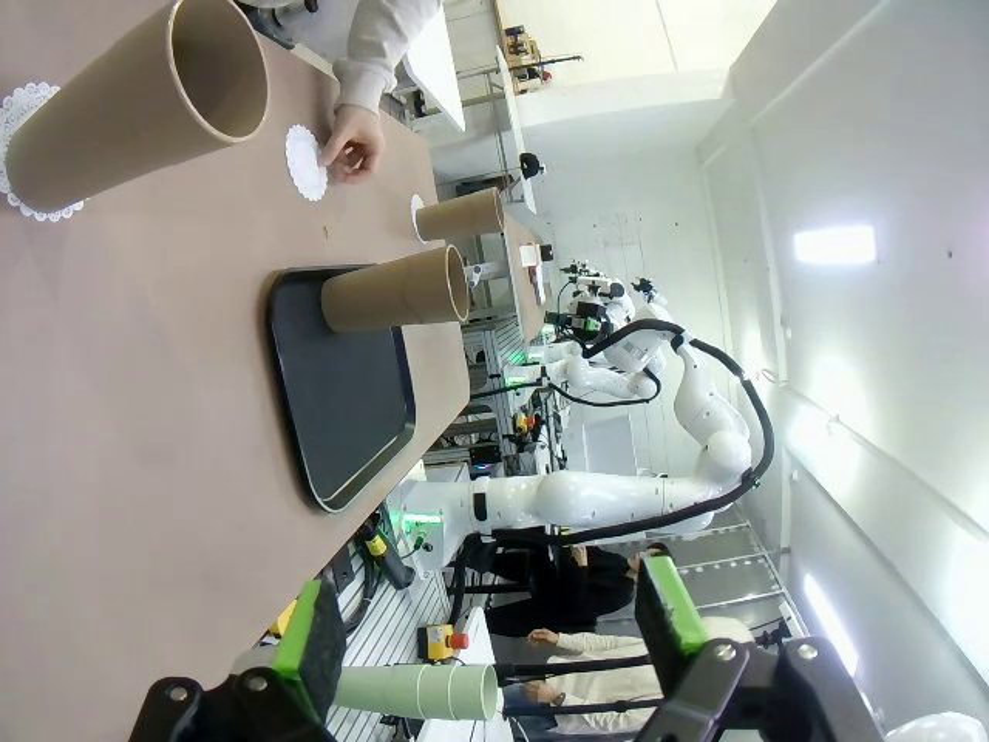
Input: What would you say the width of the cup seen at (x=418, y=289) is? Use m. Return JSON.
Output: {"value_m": 0.071}
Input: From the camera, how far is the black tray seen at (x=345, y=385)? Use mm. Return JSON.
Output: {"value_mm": 661}
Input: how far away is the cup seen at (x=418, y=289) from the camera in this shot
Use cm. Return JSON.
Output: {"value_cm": 58.0}
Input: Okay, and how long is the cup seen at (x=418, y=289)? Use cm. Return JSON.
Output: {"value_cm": 16.5}
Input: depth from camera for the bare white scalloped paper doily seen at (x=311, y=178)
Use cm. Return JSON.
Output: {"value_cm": 62.6}
